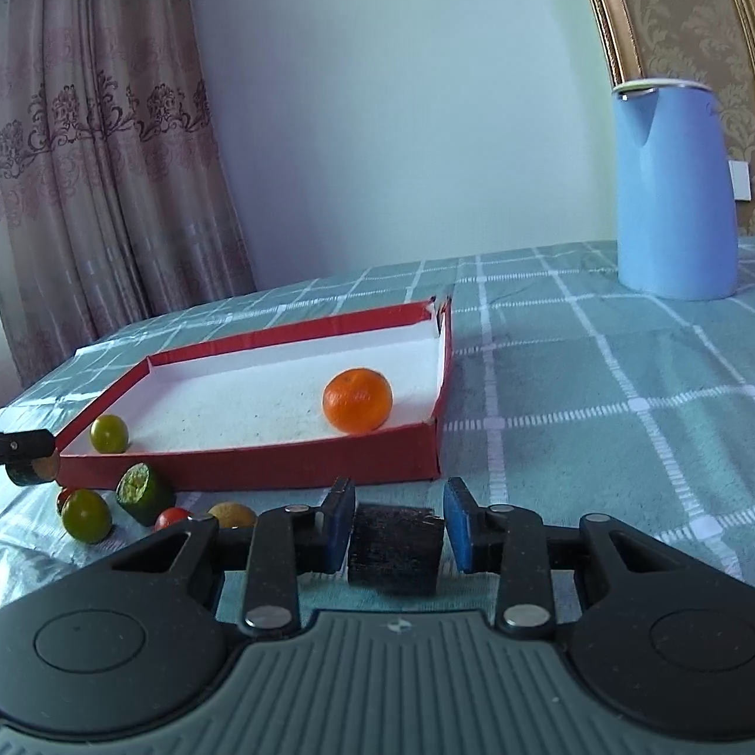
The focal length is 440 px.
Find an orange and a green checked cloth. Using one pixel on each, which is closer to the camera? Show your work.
Orange: at (359, 395), depth ≈ 26.2 cm
Green checked cloth: at (718, 427), depth ≈ 19.8 cm
Depths: 19.8 < 26.2
Closer to the camera: green checked cloth
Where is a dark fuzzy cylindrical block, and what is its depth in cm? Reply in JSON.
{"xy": [395, 552], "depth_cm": 12.7}
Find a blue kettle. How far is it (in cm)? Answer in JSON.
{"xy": [678, 241], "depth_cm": 35.7}
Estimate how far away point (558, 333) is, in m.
0.350
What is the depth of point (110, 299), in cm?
95.2
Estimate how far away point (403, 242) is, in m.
1.213
